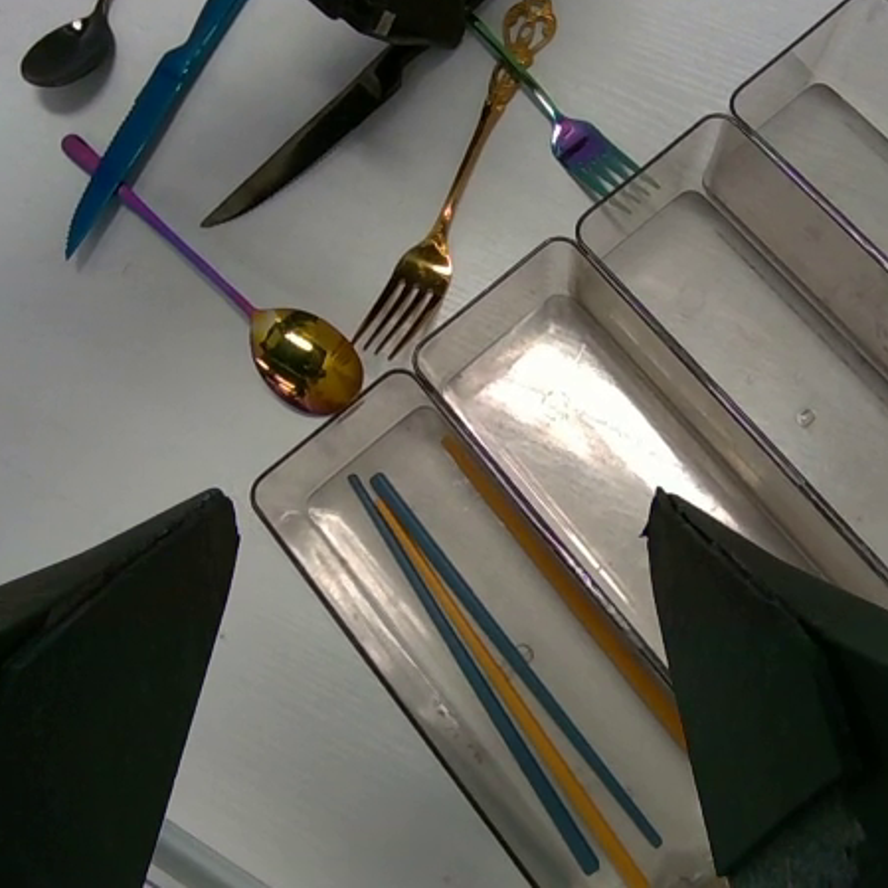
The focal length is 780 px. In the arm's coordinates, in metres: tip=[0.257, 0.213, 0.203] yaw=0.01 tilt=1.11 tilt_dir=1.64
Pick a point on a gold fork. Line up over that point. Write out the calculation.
Gold fork: at (414, 293)
Going straight down, the gripper lands at: (509, 560)
Error right in the picture ≈ -0.043 m
Error up in the picture ≈ 0.120 m
Picture right, in the arm's axes = (cos(yaw), sin(yaw)) = (cos(0.01), sin(0.01)) = (1.000, 0.010)
Picture up, in the arm's axes = (-sin(yaw), cos(yaw)) = (-0.010, 1.000)
Move = error right · picture right + error up · picture up = -0.043 · (1.000, 0.010) + 0.120 · (-0.010, 1.000) = (-0.044, 0.120) m
New position = tip + move = (0.257, 0.213) + (-0.044, 0.120) = (0.213, 0.333) m
Distance to move = √((-0.044)² + 0.120²) = 0.128 m
Lined up before the move (within 0.02 m)? 0.128 ≥ 0.02, so no
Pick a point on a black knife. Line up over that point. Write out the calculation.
Black knife: at (378, 82)
Going straight down, the gripper lands at: (509, 560)
Error right in the picture ≈ -0.062 m
Error up in the picture ≈ 0.229 m
Picture right, in the arm's axes = (cos(yaw), sin(yaw)) = (cos(0.01), sin(0.01)) = (1.000, 0.010)
Picture up, in the arm's axes = (-sin(yaw), cos(yaw)) = (-0.010, 1.000)
Move = error right · picture right + error up · picture up = -0.062 · (1.000, 0.010) + 0.229 · (-0.010, 1.000) = (-0.064, 0.228) m
New position = tip + move = (0.257, 0.213) + (-0.064, 0.228) = (0.193, 0.441) m
Distance to move = √((-0.064)² + 0.228²) = 0.237 m
Lined up before the move (within 0.02 m)? 0.237 ≥ 0.02, so no
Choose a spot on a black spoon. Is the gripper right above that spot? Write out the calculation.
Black spoon: at (80, 46)
Going straight down, the gripper lands at: (509, 560)
Error right in the picture ≈ -0.214 m
Error up in the picture ≈ 0.253 m
Picture right, in the arm's axes = (cos(yaw), sin(yaw)) = (cos(0.01), sin(0.01)) = (1.000, 0.010)
Picture up, in the arm's axes = (-sin(yaw), cos(yaw)) = (-0.010, 1.000)
Move = error right · picture right + error up · picture up = -0.214 · (1.000, 0.010) + 0.253 · (-0.010, 1.000) = (-0.217, 0.251) m
New position = tip + move = (0.257, 0.213) + (-0.217, 0.251) = (0.040, 0.464) m
Distance to move = √((-0.217)² + 0.251²) = 0.332 m
Lined up (within 0.02 m)? 0.332 ≥ 0.02, so no
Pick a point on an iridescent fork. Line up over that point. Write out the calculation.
Iridescent fork: at (594, 161)
Going straight down, the gripper lands at: (509, 560)
Error right in the picture ≈ 0.041 m
Error up in the picture ≈ 0.183 m
Picture right, in the arm's axes = (cos(yaw), sin(yaw)) = (cos(0.01), sin(0.01)) = (1.000, 0.010)
Picture up, in the arm's axes = (-sin(yaw), cos(yaw)) = (-0.010, 1.000)
Move = error right · picture right + error up · picture up = 0.041 · (1.000, 0.010) + 0.183 · (-0.010, 1.000) = (0.039, 0.183) m
New position = tip + move = (0.257, 0.213) + (0.039, 0.183) = (0.296, 0.396) m
Distance to move = √(0.039² + 0.183²) = 0.187 m
Lined up before the move (within 0.02 m)? 0.187 ≥ 0.02, so no
